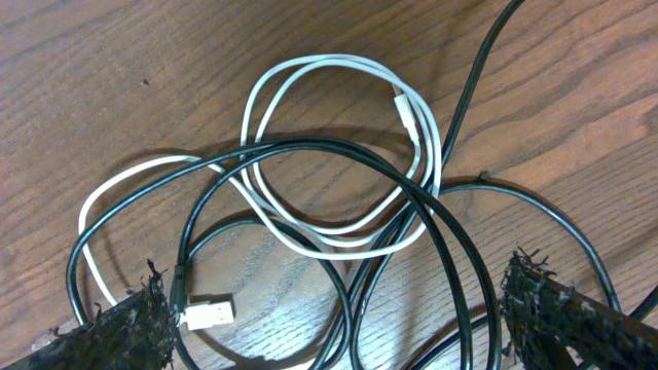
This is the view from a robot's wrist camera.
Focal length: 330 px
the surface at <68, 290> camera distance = 19.1 centimetres.
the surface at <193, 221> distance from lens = 18.8 centimetres.
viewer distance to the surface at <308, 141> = 18.3 centimetres.
